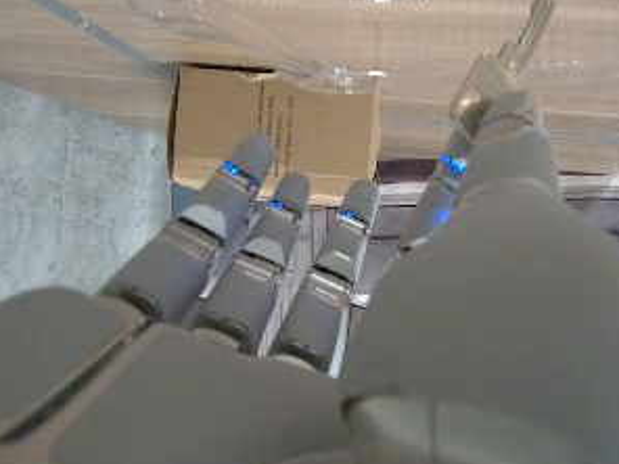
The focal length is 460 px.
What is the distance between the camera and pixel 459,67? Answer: Approximately 0.292 meters
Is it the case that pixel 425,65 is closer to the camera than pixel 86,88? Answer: Yes
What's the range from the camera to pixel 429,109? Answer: Approximately 0.407 meters
